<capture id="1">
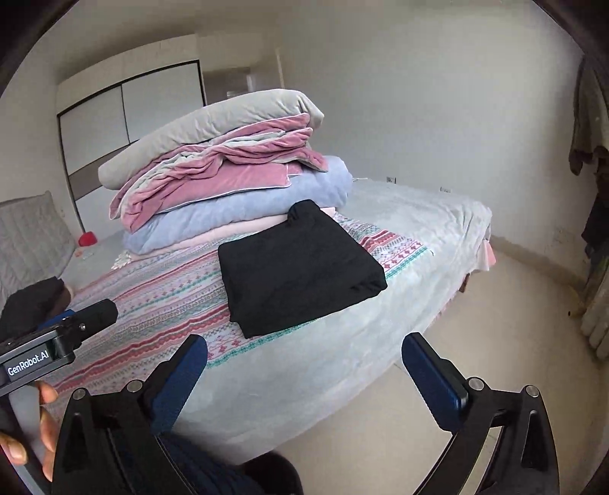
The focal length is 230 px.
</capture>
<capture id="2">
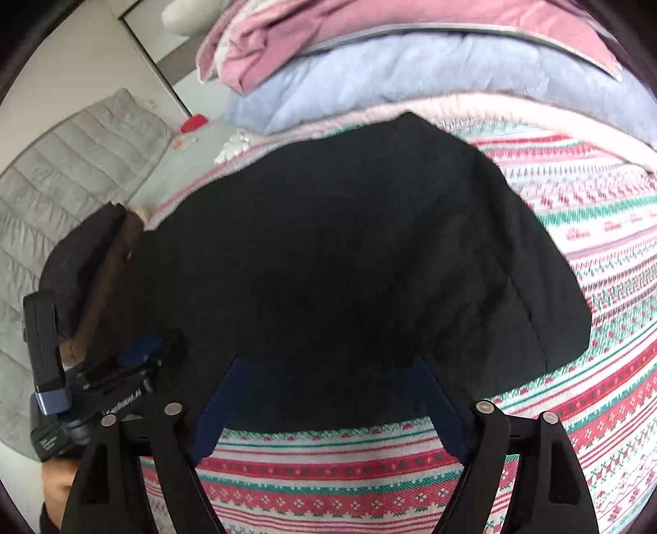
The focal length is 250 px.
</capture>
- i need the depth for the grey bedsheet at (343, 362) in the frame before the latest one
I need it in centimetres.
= 49.5
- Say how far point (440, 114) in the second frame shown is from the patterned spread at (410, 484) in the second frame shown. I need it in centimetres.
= 48.5
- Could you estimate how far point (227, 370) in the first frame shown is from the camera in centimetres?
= 38.8
